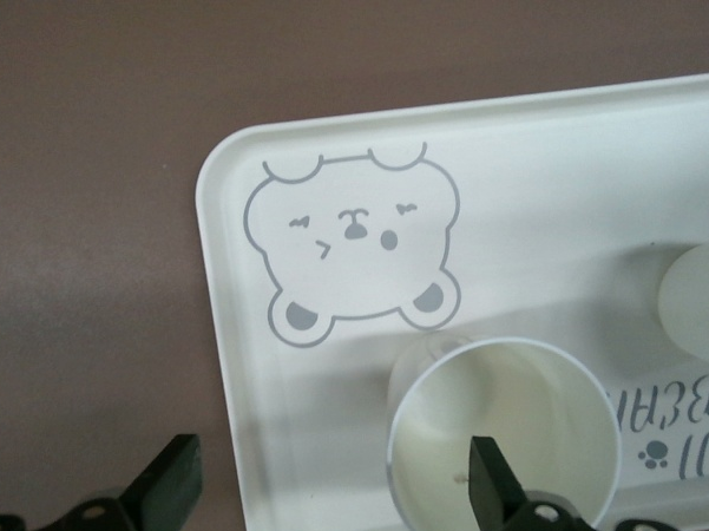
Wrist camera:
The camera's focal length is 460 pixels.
- In a straight line, how far is the cup @ (698, 286) from the fingertips? Measure in centimeters.
- Roughly 17.6 centimetres.
- Relative to the gripper, how far over to the left or right is the tray @ (533, 217)? Measure in centimeters.
- 9.4 centimetres to the right.
- depth from camera for the tray @ (533, 217)
Measure in centimeters.
- Roughly 22.4 centimetres.
